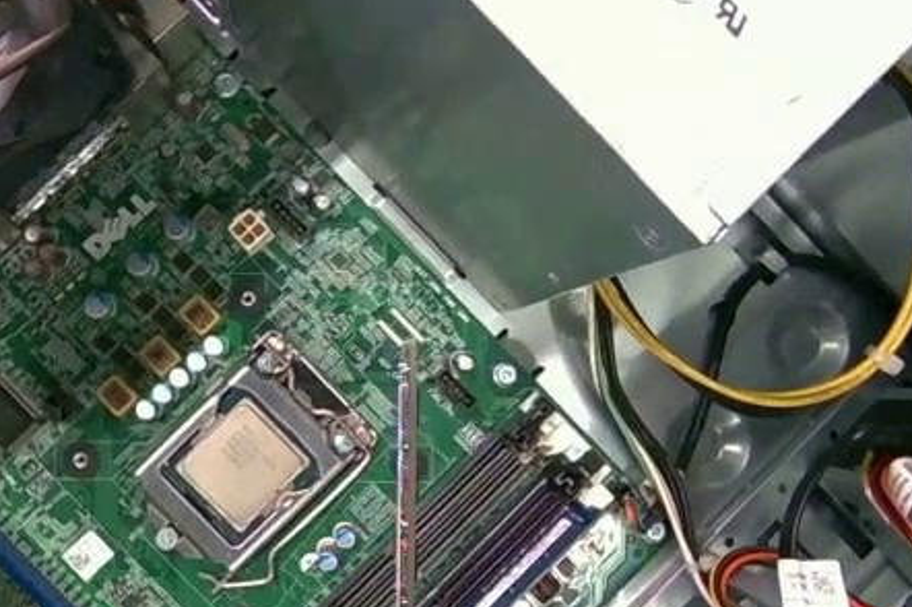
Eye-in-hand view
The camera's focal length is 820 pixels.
Q: Which way, right or left, is the wrong direction to pan the camera to centre the processor socket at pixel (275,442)?
A: Right
Q: Turning the camera which way, right or left, would fail to move the processor socket toward the centre of the frame?
A: Right
